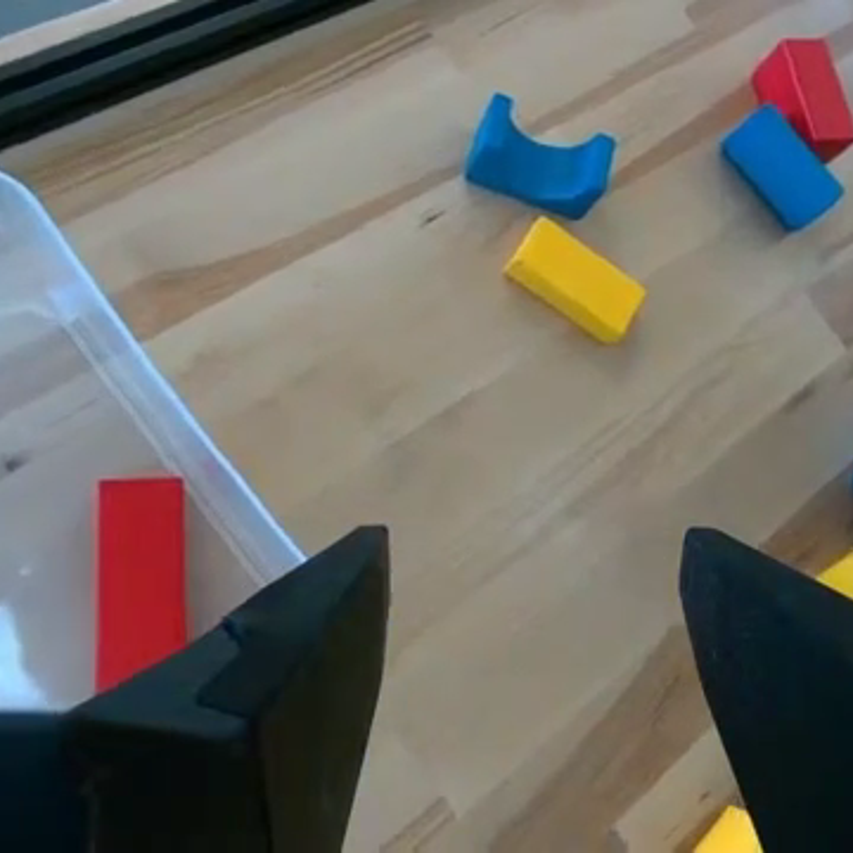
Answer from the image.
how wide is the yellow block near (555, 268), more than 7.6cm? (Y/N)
N
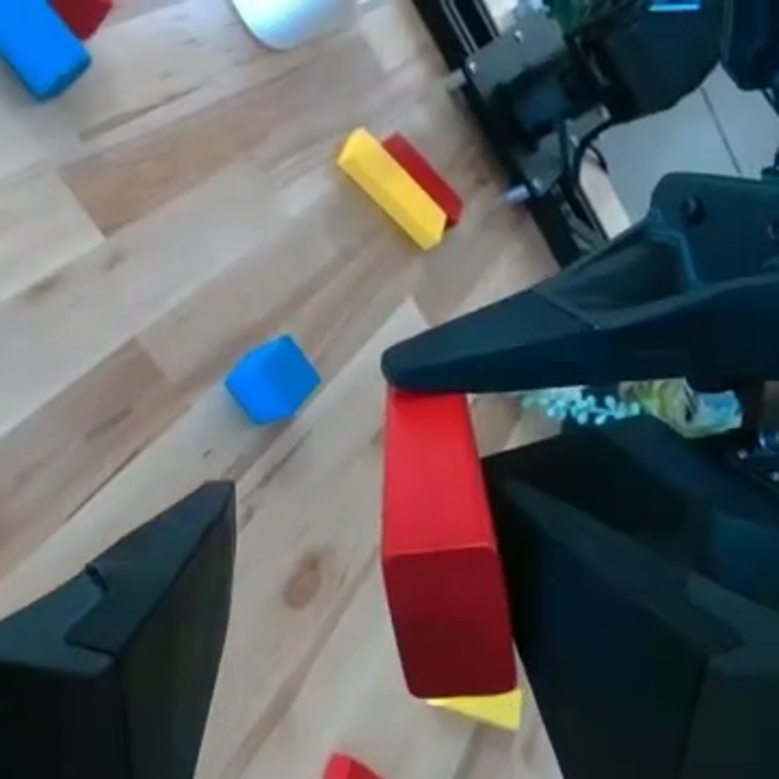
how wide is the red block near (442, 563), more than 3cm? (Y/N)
N
